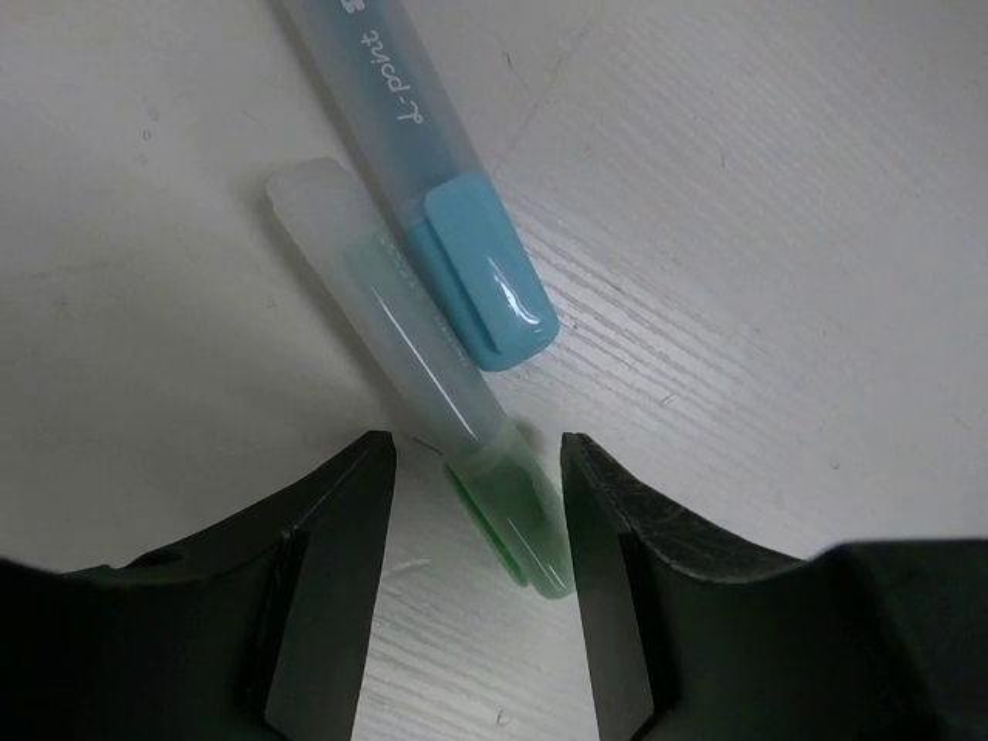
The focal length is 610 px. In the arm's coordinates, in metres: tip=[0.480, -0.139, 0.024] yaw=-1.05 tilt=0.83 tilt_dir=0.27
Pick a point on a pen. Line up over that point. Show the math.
Pen: at (474, 269)
Spot straight below the gripper: (474, 444)
Error right in the picture ≈ -0.002 m
Error up in the picture ≈ 0.041 m
Picture right, in the arm's axes = (cos(yaw), sin(yaw)) = (cos(-1.05), sin(-1.05)) = (0.498, -0.867)
Picture up, in the arm's axes = (-sin(yaw), cos(yaw)) = (0.867, 0.498)
Move = error right × picture right + error up × picture up = -0.002 × (0.498, -0.867) + 0.041 × (0.867, 0.498) = (0.035, 0.022) m
New position = tip + move = (0.480, -0.139) + (0.035, 0.022) = (0.515, -0.117) m
Length of the move = √(0.035² + 0.022²) = 0.041 m
Lined up before moving (within 0.02 m)? 0.041 ≥ 0.02, so no
